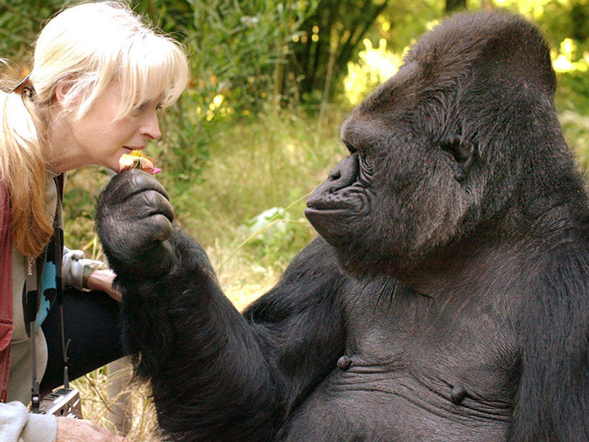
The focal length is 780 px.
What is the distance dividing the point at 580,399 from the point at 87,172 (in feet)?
15.8

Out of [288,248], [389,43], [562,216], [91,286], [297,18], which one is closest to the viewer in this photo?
[562,216]

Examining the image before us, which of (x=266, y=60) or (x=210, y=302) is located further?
(x=266, y=60)

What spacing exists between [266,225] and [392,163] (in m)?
1.07

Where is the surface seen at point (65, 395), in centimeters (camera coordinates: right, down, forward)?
(-72, 55, 247)

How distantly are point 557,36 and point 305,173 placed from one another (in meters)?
10.2

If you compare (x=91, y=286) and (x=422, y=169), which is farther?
(x=91, y=286)

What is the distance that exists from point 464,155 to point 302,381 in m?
0.90

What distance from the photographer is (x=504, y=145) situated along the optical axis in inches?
80.5

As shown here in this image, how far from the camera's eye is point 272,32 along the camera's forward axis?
561cm

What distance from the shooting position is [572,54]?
40.0ft

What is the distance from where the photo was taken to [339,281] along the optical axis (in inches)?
96.8

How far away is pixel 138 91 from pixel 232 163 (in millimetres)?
4618

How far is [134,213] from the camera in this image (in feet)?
6.92

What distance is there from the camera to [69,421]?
217 cm

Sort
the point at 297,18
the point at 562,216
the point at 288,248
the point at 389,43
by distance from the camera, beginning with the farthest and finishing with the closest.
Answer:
the point at 389,43 → the point at 297,18 → the point at 288,248 → the point at 562,216

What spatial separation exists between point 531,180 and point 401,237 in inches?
14.6

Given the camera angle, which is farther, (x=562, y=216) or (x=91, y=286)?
(x=91, y=286)

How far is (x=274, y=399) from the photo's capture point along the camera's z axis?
2.46 meters

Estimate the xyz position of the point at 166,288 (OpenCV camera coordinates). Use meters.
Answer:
(-0.37, 0.19, 2.25)

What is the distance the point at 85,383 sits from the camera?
3561mm

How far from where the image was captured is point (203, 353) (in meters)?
2.33

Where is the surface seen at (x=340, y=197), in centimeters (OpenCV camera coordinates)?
(12, -6, 212)
